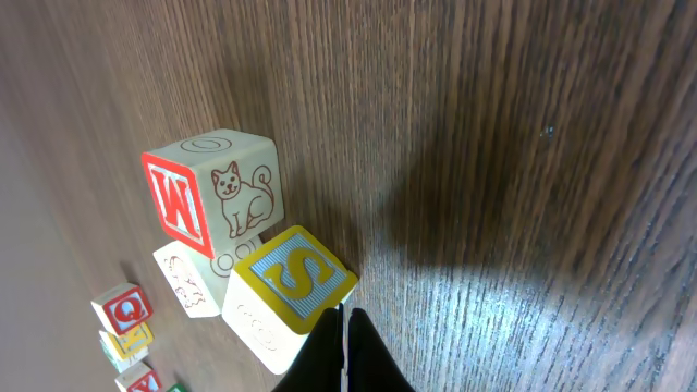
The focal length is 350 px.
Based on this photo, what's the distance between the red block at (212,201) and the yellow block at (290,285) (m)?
I get 0.033 metres.
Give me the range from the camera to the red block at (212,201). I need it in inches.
I'd estimate 3.9 inches.
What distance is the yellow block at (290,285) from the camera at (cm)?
Close to 10.5 centimetres.
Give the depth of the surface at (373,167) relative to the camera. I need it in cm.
Maybe 9.5 centimetres.
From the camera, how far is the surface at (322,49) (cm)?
The surface at (322,49) sits about 9.0 centimetres away.
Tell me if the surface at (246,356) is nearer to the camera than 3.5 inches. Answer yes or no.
no
